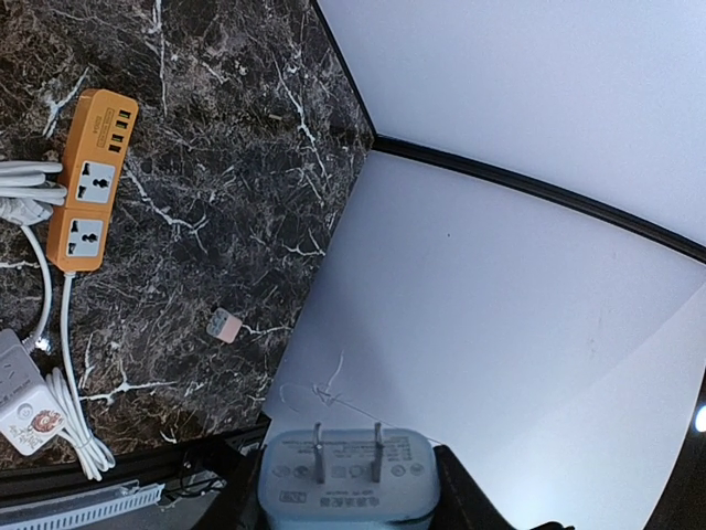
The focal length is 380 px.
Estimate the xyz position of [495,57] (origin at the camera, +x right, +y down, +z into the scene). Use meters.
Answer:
(0.231, -0.316, 0.484)

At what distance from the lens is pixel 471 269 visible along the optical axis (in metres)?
0.801

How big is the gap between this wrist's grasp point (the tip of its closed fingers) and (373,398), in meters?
0.744

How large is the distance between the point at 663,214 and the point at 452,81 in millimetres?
555

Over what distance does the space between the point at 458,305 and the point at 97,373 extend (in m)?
0.685

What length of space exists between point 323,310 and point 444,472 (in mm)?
807

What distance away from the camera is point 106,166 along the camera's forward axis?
0.902 ft

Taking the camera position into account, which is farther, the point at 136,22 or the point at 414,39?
the point at 414,39

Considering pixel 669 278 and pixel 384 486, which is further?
pixel 669 278

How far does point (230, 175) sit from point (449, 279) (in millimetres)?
532

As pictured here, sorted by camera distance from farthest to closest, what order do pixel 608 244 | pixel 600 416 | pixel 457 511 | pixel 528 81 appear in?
pixel 608 244 → pixel 600 416 → pixel 528 81 → pixel 457 511

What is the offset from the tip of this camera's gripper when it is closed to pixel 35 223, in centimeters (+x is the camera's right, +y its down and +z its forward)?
(-27.1, -9.1, 16.0)

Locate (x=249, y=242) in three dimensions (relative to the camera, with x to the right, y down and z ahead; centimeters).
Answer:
(-14.3, -3.6, 56.2)

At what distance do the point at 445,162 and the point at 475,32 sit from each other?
0.420 meters

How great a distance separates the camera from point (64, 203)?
252 mm

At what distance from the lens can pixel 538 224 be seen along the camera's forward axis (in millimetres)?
777

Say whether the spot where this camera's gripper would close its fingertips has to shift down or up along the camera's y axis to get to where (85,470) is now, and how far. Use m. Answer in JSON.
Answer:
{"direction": "down", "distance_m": 0.191}

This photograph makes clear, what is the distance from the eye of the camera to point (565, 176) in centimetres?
70.3

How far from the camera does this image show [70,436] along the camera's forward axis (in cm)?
30.1

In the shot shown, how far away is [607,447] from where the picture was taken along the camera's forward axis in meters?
0.609

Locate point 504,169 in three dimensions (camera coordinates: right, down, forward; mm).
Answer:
(371, -223, 802)

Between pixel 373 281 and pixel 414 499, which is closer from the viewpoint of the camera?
pixel 414 499

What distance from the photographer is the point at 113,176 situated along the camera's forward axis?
286mm

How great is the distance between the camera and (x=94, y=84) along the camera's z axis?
257mm

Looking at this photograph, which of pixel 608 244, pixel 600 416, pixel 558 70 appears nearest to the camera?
pixel 558 70

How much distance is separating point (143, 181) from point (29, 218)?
14.2cm

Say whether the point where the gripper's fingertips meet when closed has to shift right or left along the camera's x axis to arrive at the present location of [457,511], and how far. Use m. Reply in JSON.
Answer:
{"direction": "right", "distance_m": 0.021}
